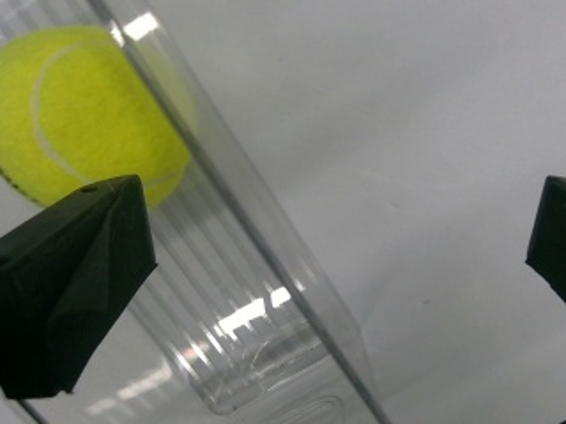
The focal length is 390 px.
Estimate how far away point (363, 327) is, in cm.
20.4
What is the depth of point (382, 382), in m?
0.212
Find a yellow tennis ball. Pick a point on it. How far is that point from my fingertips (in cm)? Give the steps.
Where the fingertips would meet: pixel (340, 195), depth ≈ 10.8 cm
Yellow tennis ball: pixel (75, 128), depth ≈ 11.6 cm
Ahead = object depth - fingertip depth = 11.6 - 10.8 = 0.8 cm
Right of the fingertips ≈ -8.0 cm
Down from the fingertips ≈ -2.1 cm
Total distance = sqrt(ahead^2 + right^2 + down^2) = sqrt(0.8^2 + (-8.0)^2 + (-2.1)^2) = 8.3 cm
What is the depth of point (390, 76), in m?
0.177
